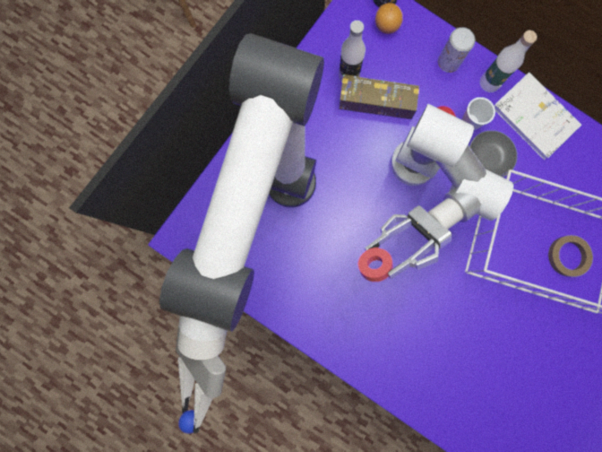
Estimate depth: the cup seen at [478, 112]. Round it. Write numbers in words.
one hundred thirteen centimetres
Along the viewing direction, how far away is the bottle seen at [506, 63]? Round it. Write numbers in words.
one hundred three centimetres
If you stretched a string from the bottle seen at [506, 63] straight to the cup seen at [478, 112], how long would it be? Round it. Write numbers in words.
fifteen centimetres
